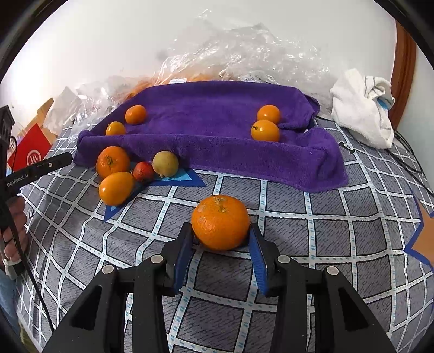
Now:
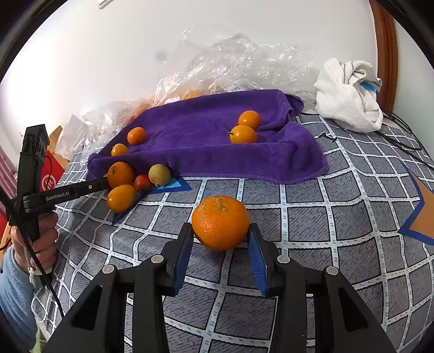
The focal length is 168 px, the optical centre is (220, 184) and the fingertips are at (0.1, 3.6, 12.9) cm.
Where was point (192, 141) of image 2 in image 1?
[202, 128]
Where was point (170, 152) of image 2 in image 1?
[182, 139]
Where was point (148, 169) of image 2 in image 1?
[152, 156]
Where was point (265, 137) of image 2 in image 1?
[287, 137]
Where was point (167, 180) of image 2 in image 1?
[175, 171]
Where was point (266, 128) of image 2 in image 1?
[286, 127]
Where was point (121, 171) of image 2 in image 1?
[117, 154]
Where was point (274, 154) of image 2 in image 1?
[304, 159]
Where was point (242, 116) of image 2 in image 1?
[263, 110]
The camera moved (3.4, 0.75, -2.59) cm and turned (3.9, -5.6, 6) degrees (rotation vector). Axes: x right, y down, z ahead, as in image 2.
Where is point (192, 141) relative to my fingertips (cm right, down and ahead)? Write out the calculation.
In image 1: (202, 128)
Lens distortion: small
Without the rotation = (202, 128) rotated by (-3.9, 5.6, -6) degrees = (214, 142)
Parallax in x = 214 - 192 = 22 px
Pixels from centre = 214 - 220 = -6 px
Depth = (focal length · move right - pixels from centre · move ahead) / parallax = (168 · 3.4 - (-6) · (-2.59)) / 22 = (571.2 - 15.54) / 22 = 555.66 / 22 = 25.3 cm
Right of the camera ≈ -4.3 cm
Down from the camera ≈ -6.7 cm
From the fingertips = (right, down, depth) - fingertips = (-4.3, -6.7, 25.3) - (0.1, 3.6, 12.9) = (-4.4, -10.3, 12.4) cm
Would closing now pinch that exact spot? no
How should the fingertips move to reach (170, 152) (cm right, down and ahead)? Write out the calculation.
In image 1: (182, 139)
Lens distortion: small
Without the rotation = (182, 139) rotated by (-3.9, 5.6, -6) degrees = (196, 155)
Parallax in x = 196 - 170 = 26 px
Pixels from centre = 196 - 220 = -24 px
Depth = (focal length · move right - pixels from centre · move ahead) / parallax = (168 · 3.4 - (-24) · (-2.59)) / 26 = (571.2 - 62.16) / 26 = 509.04 / 26 = 19.6 cm
Right of the camera ≈ -6.0 cm
Down from the camera ≈ -3.9 cm
From the fingertips = (right, down, depth) - fingertips = (-6.0, -3.9, 19.6) - (0.1, 3.6, 12.9) = (-6.1, -7.5, 6.7) cm
Would closing now pinch that exact spot? no
